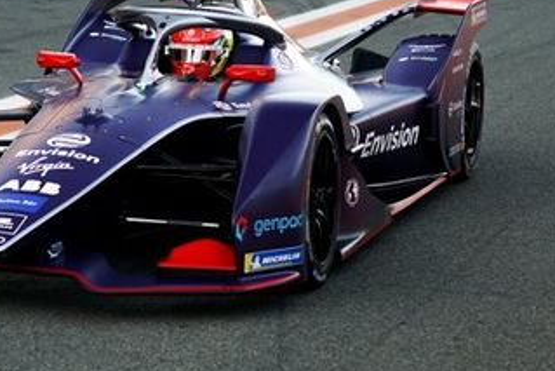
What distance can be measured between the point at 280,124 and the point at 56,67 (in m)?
0.98

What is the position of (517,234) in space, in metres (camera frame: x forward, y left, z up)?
(7.37, -0.99, -0.20)

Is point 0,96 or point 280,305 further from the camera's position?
point 0,96

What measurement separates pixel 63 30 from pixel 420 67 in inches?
237

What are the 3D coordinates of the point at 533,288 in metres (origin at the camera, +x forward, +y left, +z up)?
(6.48, -0.92, -0.37)

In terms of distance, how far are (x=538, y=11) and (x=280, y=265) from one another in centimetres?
1057

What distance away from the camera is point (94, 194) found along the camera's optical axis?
5994 millimetres

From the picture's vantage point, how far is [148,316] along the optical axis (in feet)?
19.4

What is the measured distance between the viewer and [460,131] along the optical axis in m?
8.37

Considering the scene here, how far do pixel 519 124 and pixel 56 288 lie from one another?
4.49 m

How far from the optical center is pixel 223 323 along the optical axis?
5.88 metres

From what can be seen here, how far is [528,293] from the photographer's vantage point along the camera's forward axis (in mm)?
6400

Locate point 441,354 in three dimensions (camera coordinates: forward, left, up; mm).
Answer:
(5620, -512, -528)

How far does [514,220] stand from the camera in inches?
301

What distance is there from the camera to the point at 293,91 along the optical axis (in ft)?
23.0

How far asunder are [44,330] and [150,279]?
1.37 feet

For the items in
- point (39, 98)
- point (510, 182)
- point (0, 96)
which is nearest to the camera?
point (39, 98)

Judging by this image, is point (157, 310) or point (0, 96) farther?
point (0, 96)

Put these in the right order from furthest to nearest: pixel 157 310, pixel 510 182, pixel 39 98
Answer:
pixel 510 182 → pixel 39 98 → pixel 157 310

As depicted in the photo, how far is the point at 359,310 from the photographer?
20.0 feet

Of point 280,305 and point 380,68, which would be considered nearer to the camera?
point 280,305

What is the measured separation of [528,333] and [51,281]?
168 cm

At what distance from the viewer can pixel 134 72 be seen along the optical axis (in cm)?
702
